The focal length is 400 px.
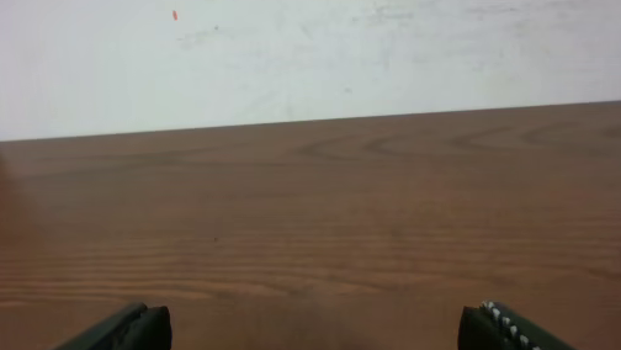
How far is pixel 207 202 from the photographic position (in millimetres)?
446

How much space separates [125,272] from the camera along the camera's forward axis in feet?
1.171

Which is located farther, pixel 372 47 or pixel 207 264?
pixel 372 47

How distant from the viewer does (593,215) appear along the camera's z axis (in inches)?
14.59

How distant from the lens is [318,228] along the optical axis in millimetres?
389

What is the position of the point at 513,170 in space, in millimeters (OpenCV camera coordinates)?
(229, -5, 448)

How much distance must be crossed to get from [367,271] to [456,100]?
0.370 meters

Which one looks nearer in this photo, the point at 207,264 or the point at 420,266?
the point at 420,266

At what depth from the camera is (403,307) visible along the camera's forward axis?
0.977ft

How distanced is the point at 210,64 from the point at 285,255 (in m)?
0.345

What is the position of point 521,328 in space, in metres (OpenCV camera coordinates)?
(0.042, 0.031, 0.078)

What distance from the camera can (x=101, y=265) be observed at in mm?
368

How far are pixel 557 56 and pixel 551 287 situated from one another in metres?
0.401

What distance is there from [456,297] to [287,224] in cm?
17.1

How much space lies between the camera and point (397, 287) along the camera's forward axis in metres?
0.315

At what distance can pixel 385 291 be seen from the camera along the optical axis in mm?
312

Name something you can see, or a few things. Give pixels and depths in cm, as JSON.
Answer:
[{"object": "white wall", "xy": [313, 36], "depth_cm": 55.9}]

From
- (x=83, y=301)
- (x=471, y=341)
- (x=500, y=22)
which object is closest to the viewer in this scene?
(x=471, y=341)
